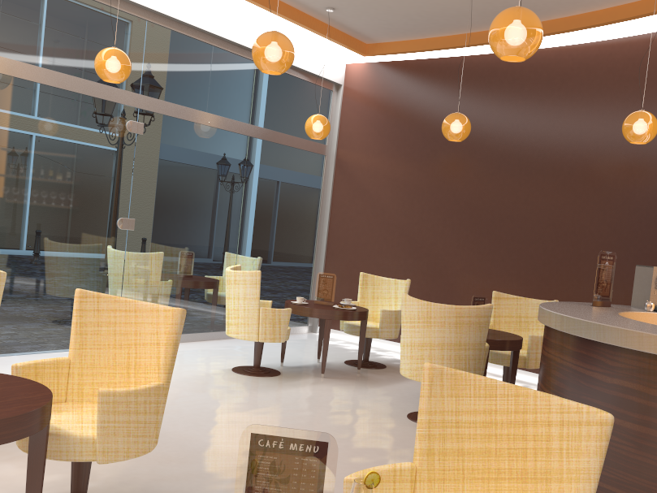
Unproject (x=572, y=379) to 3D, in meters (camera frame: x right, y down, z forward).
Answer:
(1.41, 0.77, 4.08)

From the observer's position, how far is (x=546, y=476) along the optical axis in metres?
2.22

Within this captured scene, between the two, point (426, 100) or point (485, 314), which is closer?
point (485, 314)

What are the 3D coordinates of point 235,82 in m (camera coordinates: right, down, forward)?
(-1.10, -1.93, 8.60)

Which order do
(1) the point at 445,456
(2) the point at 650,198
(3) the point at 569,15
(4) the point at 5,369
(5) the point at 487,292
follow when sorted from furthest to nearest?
(5) the point at 487,292, (3) the point at 569,15, (2) the point at 650,198, (4) the point at 5,369, (1) the point at 445,456

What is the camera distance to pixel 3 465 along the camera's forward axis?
3906mm

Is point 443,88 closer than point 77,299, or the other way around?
point 77,299

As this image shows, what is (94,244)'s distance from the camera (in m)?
7.28

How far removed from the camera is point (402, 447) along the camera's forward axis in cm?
495

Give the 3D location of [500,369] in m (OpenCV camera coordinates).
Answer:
(2.05, 1.46, 8.48)

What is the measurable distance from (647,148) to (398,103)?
342 centimetres

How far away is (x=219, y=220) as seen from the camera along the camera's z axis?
8.61 metres

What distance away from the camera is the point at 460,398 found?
2451 millimetres

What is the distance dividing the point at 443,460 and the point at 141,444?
145 cm

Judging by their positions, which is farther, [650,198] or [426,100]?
[426,100]

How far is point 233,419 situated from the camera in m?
5.26

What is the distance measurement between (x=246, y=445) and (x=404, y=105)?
839 centimetres

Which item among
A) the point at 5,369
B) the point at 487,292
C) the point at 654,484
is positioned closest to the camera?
the point at 654,484

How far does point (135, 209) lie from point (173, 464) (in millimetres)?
3999

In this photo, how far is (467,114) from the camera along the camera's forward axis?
8900mm

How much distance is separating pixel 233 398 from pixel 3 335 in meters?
2.32

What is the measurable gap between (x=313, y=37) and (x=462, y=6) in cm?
220

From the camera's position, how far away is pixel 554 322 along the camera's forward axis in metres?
4.28
